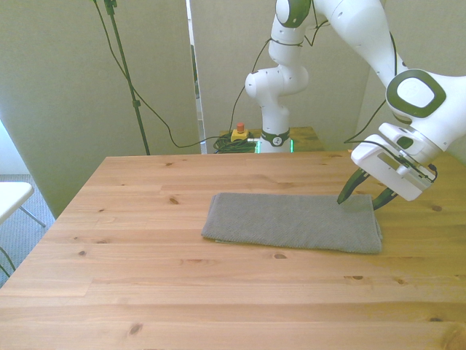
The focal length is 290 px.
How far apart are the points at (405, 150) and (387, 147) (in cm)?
3.3
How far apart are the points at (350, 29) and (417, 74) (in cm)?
18.8
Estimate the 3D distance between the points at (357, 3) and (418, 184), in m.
0.427
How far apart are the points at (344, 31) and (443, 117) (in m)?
0.296
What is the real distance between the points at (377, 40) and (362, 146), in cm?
27.7
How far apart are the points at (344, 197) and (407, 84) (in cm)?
27.0
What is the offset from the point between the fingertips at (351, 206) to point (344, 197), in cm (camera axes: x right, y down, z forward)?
-2.9, -2.3, -2.8
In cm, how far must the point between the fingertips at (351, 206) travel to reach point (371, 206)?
4.9
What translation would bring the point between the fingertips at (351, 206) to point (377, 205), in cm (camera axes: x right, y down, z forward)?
5.8, -0.3, -1.2
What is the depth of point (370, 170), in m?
0.625
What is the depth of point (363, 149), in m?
0.610
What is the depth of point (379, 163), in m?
0.617
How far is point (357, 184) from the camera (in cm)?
65.0
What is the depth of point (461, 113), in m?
0.544
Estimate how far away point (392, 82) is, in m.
0.609
